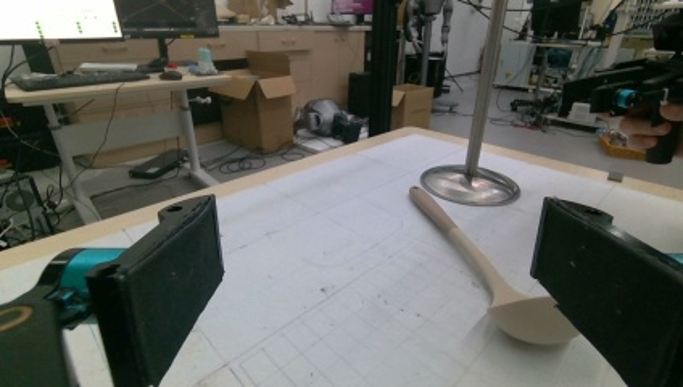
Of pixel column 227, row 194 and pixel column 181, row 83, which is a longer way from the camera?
pixel column 181, row 83
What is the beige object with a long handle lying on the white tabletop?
It is a ladle or large serving spoon.
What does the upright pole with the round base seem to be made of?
Shiny metal
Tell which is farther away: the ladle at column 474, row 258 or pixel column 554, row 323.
the ladle at column 474, row 258
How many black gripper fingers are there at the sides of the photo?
There are two black gripper fingers.
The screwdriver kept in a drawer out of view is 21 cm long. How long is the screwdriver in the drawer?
The screwdriver is 21 cm long.
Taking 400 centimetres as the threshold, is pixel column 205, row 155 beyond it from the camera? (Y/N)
N
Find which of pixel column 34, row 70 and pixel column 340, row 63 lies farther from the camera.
pixel column 340, row 63
